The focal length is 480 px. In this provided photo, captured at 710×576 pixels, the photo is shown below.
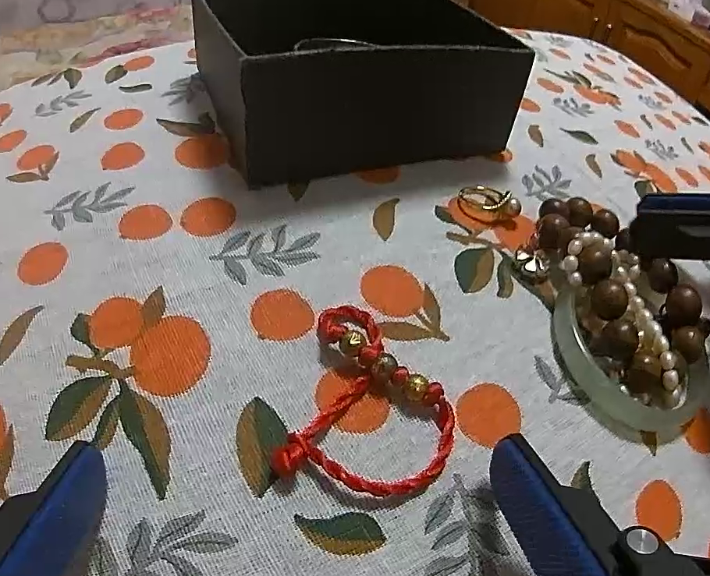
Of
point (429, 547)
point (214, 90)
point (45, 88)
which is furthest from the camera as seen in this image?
point (45, 88)

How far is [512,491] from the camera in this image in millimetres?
101

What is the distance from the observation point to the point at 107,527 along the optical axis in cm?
9.8

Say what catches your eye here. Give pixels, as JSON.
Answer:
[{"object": "red cord bracelet", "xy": [370, 401]}]

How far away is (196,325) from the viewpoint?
141 millimetres

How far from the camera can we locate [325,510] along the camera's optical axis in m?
0.110

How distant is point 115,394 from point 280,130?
0.349 ft

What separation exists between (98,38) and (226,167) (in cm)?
114.4

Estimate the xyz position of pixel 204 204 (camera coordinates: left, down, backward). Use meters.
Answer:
(0.057, -0.033, -0.176)

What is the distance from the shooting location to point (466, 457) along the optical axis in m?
0.124

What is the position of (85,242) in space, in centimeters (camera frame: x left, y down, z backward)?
(9.9, -1.8, -15.7)

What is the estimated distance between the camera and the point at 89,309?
0.139 metres

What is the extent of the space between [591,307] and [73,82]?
0.987 feet

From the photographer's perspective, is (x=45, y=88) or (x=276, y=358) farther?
(x=45, y=88)

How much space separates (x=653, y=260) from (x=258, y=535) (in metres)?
0.171

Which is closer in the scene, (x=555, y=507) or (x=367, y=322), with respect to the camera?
(x=555, y=507)

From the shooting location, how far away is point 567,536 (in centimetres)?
7.4

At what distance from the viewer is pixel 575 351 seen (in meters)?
0.145
